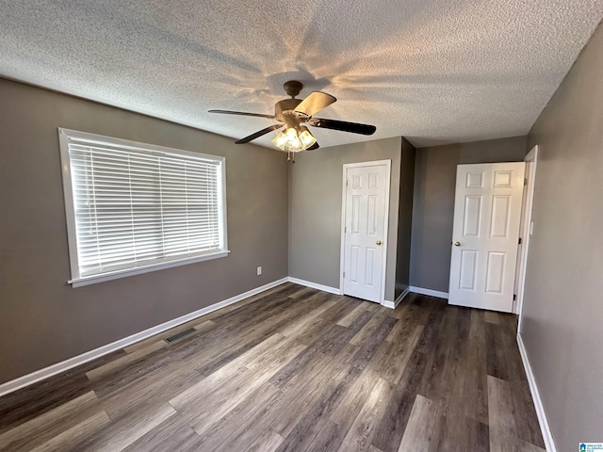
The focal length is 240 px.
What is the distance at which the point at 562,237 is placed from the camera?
5.20ft

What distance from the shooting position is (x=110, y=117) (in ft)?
7.55

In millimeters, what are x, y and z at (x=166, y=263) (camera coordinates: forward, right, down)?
(2768, -1534, 422)

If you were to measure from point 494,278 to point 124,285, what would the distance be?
4464mm

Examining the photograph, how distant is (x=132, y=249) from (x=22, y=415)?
54.4 inches

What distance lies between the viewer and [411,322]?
300cm

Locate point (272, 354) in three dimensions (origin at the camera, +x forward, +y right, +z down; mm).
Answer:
(2387, -281, 1258)

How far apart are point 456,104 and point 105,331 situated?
12.8ft

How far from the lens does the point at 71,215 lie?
2111 millimetres

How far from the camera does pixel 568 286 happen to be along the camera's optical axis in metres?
1.42

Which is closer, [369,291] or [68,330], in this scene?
[68,330]

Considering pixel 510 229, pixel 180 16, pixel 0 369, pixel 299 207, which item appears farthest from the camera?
pixel 299 207

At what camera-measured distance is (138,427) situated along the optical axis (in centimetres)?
161

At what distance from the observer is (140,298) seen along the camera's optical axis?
8.50ft

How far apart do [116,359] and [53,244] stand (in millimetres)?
1174

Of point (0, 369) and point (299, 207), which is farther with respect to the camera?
point (299, 207)

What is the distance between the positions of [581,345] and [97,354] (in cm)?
354

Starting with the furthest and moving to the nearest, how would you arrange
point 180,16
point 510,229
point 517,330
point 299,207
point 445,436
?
point 299,207 → point 510,229 → point 517,330 → point 445,436 → point 180,16

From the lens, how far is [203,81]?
5.94 feet

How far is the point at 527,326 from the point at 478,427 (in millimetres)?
1240

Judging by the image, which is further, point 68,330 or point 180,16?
point 68,330

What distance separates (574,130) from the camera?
4.90ft

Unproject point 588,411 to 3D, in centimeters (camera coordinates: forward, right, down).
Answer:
(107, 126, 81)
